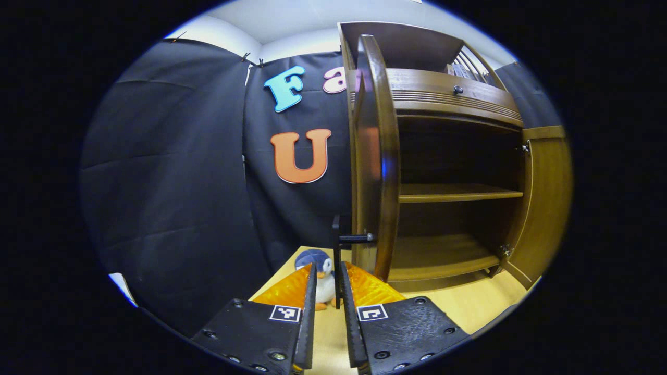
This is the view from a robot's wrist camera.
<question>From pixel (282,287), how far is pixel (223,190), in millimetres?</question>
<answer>675 millimetres</answer>
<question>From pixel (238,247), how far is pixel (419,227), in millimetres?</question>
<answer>823 millimetres</answer>
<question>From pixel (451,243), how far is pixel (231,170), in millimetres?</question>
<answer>1004 millimetres</answer>
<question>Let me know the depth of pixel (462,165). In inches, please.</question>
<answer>21.0 inches</answer>
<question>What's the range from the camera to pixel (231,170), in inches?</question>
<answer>25.5 inches</answer>
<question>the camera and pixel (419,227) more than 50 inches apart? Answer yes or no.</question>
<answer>no</answer>
